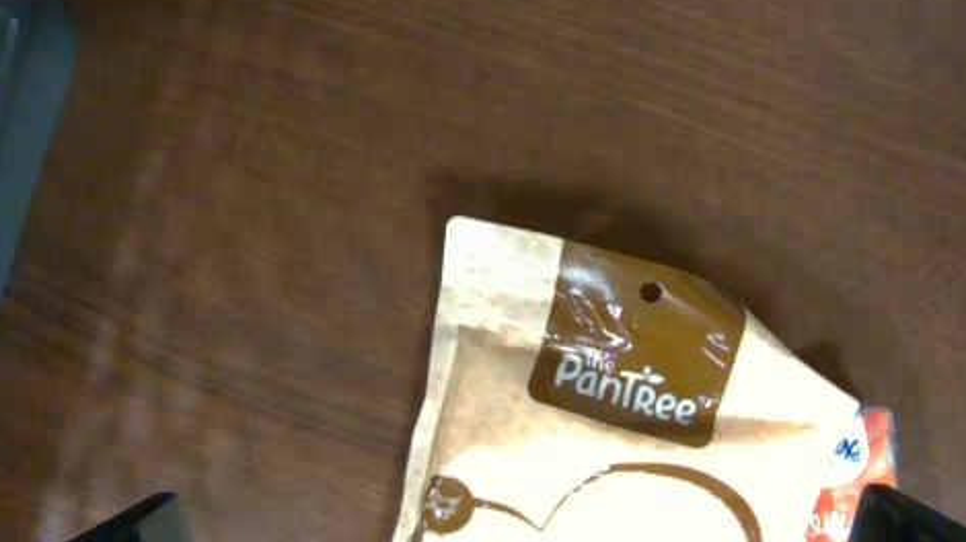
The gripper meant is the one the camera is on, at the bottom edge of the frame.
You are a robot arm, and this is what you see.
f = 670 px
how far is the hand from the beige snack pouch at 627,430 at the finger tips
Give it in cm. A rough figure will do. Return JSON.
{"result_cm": 16}
